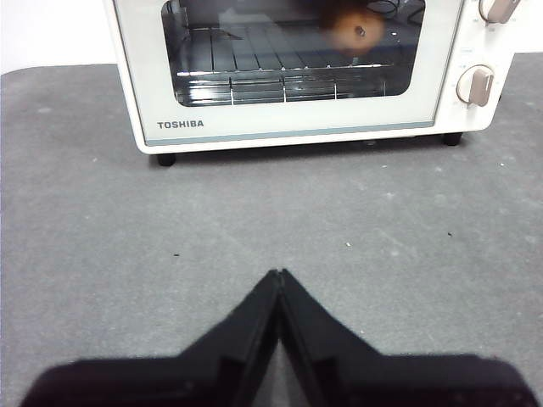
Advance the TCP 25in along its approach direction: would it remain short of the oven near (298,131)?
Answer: No.
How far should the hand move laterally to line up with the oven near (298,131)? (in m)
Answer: 0.019m to the right, approximately.
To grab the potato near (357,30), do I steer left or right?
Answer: I'd say right.
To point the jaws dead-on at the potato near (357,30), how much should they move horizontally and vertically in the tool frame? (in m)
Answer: Move the gripper 0.068m to the right and 0.095m up.
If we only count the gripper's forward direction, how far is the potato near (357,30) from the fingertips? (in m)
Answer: 0.264m.
